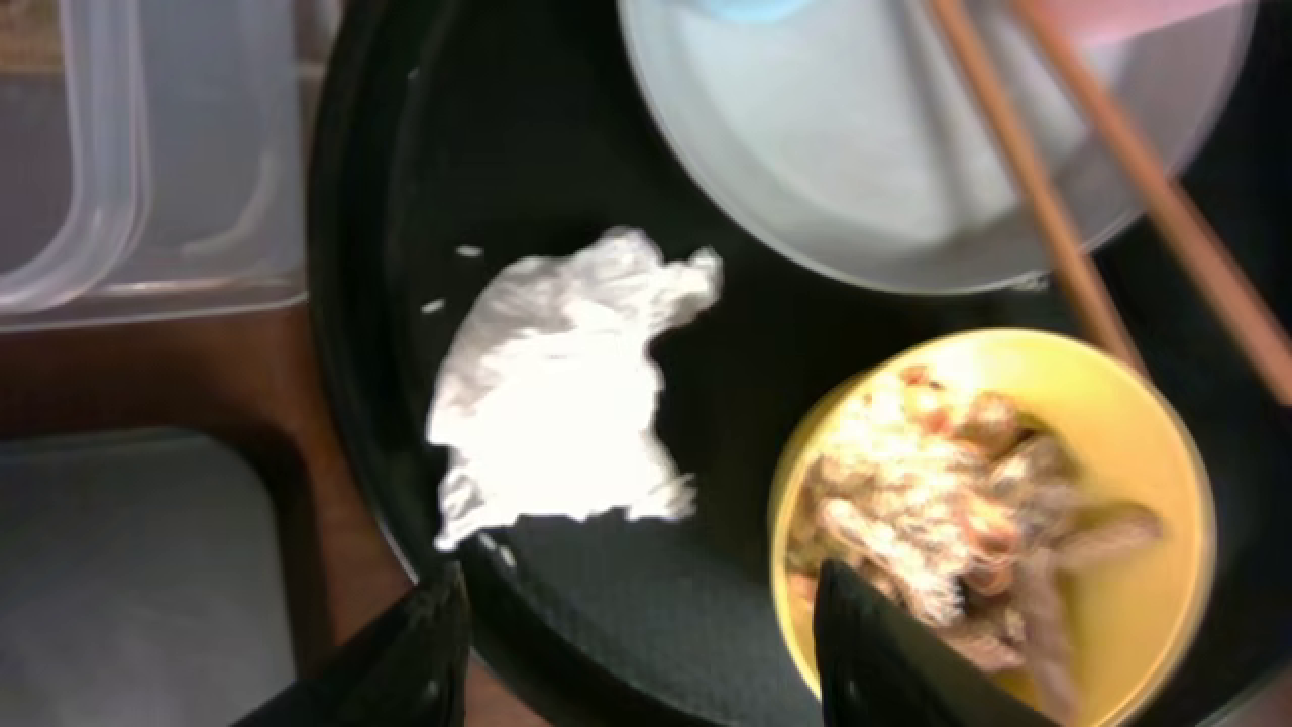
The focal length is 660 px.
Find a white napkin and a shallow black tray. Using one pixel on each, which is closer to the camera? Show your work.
White napkin: pixel (550, 382), depth: about 17.4 cm
Shallow black tray: pixel (491, 150), depth: about 20.1 cm
Depths: 17.4 < 20.1
Answer: white napkin
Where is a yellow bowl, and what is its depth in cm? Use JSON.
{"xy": [1137, 602], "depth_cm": 18.6}
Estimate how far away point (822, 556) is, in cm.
19.4
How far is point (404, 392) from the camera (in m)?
0.201
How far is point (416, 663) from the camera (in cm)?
7.3
